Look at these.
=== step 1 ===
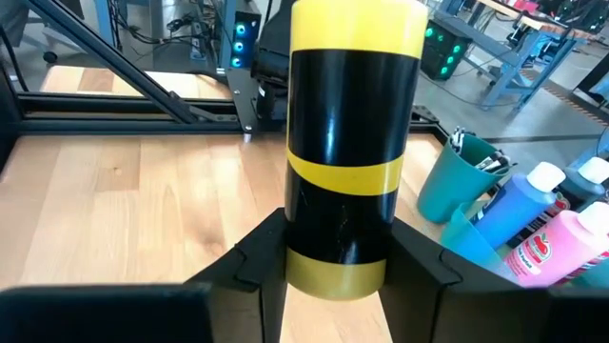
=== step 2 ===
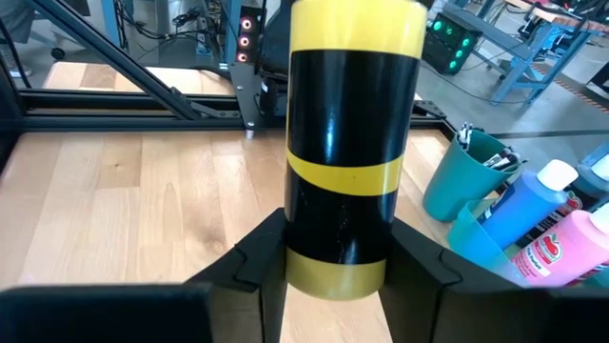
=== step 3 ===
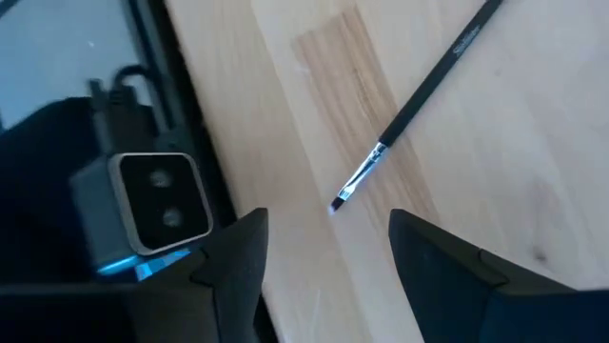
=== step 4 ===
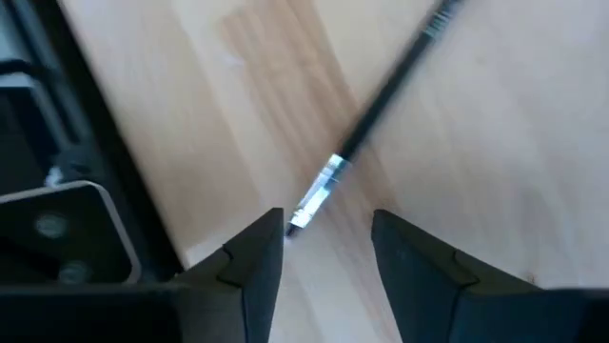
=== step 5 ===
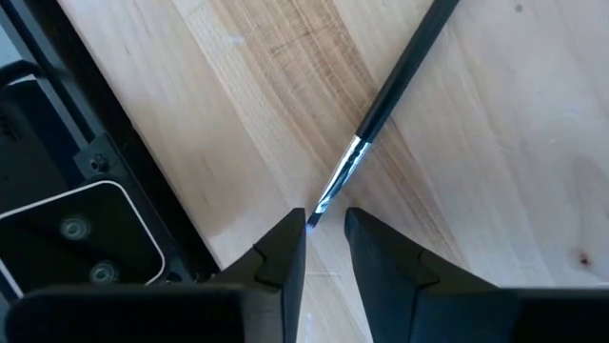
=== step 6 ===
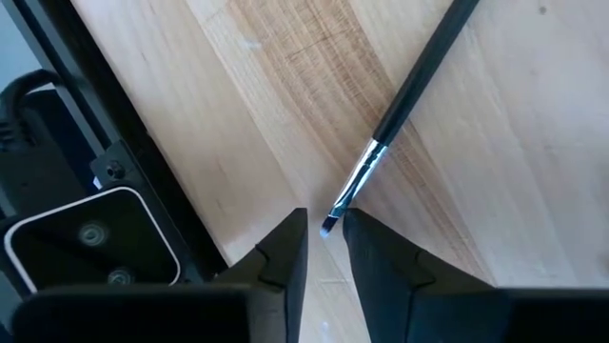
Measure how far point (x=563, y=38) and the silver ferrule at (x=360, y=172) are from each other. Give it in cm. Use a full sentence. Measured in 3D, the distance from point (x=563, y=38) to the silver ferrule at (x=360, y=172) is 5.3 cm.
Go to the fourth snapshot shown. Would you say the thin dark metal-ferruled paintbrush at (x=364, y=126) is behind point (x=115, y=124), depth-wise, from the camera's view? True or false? False.
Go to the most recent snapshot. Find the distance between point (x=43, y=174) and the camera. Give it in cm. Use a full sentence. Point (x=43, y=174) is at a depth of 9.6 cm.
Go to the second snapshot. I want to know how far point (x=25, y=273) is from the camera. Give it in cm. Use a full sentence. Point (x=25, y=273) appears at a camera distance of 28.3 cm.
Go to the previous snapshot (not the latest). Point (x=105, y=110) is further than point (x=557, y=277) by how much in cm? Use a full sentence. Point (x=105, y=110) is more remote from the camera than point (x=557, y=277) by 2.2 cm.
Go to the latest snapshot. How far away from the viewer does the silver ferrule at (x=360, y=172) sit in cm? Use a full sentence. The silver ferrule at (x=360, y=172) lies at roughly 8.5 cm from the camera.
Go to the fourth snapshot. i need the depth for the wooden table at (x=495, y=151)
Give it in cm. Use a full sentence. In camera coordinates, the wooden table at (x=495, y=151) has a depth of 9.3 cm.
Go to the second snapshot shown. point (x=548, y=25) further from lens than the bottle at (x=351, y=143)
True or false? True.
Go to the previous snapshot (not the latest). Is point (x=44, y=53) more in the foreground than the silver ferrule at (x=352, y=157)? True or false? False.
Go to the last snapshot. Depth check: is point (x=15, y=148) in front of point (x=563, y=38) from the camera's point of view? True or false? False.
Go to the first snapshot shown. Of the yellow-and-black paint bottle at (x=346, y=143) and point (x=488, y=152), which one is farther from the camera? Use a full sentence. Comparing point (x=488, y=152) with the yellow-and-black paint bottle at (x=346, y=143), the object at greater depth is point (x=488, y=152).
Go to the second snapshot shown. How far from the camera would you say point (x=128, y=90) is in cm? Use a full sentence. The distance between the lens and point (x=128, y=90) is 50.6 cm.
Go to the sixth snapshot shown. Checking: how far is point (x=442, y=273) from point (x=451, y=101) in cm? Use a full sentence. distance from point (x=442, y=273) to point (x=451, y=101) is roughly 3.9 cm
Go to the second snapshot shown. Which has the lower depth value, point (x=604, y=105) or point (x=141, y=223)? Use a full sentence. The nearer to the camera, of point (x=604, y=105) and point (x=141, y=223), is point (x=141, y=223).
